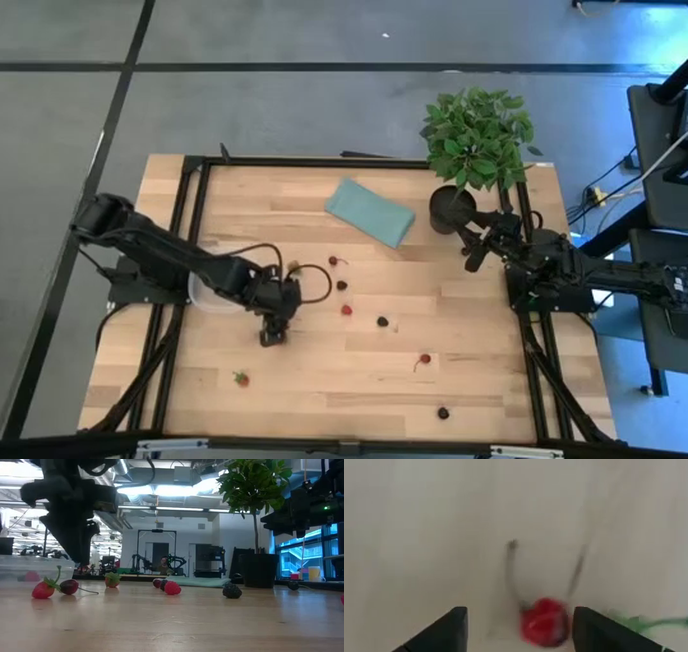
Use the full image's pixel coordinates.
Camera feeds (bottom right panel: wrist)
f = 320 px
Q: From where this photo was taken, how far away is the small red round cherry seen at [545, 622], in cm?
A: 15.2 centimeters
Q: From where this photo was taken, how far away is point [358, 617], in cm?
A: 15.2 centimeters
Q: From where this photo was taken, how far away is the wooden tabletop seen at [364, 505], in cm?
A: 15.3 centimeters
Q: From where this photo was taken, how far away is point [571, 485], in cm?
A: 16.5 centimeters
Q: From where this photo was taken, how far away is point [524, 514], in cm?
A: 16.5 centimeters
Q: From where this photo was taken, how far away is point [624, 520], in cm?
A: 17.2 centimeters
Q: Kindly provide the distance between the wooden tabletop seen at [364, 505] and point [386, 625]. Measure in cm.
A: 6.1 centimeters
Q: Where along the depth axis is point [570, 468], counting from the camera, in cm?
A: 16.5 centimeters
